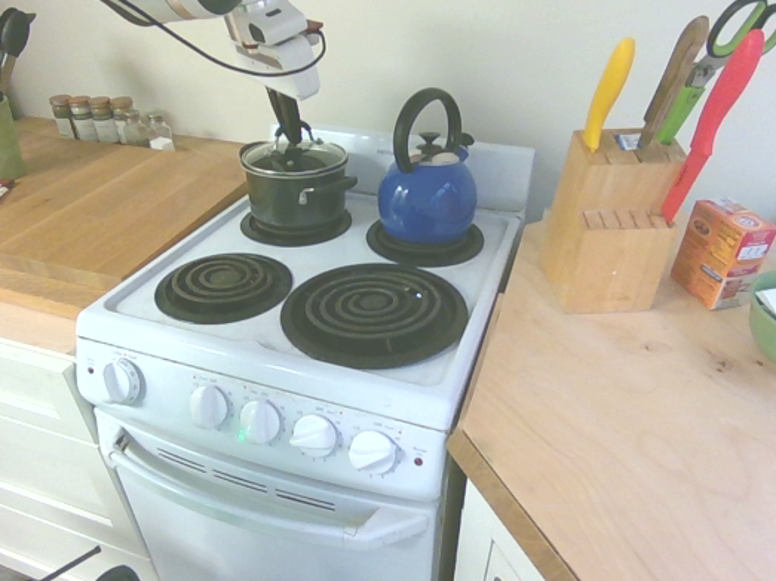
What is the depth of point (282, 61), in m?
0.755
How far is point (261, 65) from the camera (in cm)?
83.1
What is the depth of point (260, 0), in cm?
75.0
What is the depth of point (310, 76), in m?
0.778
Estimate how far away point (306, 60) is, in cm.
76.7
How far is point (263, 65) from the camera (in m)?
0.827
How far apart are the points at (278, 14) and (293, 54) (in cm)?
5.4
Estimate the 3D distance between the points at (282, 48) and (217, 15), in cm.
9.2
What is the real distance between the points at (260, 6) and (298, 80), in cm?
10.3
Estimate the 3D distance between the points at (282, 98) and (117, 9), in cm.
23.6
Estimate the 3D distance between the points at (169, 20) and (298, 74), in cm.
16.8
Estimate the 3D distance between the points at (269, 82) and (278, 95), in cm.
2.5
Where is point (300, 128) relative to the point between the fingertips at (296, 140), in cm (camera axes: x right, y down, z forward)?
0.9, -1.3, -1.9
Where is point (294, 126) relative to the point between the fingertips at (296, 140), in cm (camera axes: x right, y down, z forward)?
0.1, -1.3, -2.7
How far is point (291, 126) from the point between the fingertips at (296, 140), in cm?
3.3
